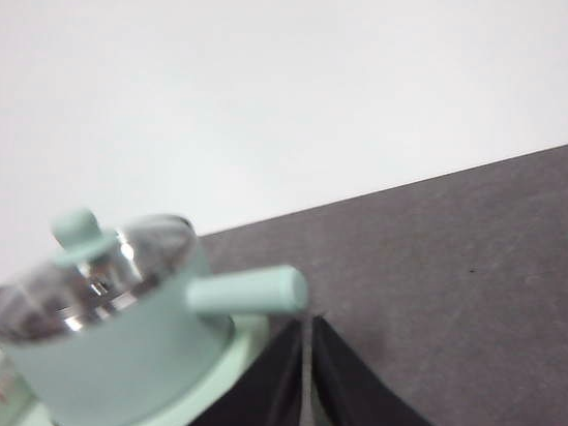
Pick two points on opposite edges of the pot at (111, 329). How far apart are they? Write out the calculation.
Actual span ≈ 15.5 cm
Opposite edges: (78, 211), (199, 377)
Span in the image = √((199 - 78)² + (377 - 211)²) = 205 px
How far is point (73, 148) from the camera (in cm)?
78.9
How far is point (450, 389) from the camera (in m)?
0.342
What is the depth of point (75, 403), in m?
0.318
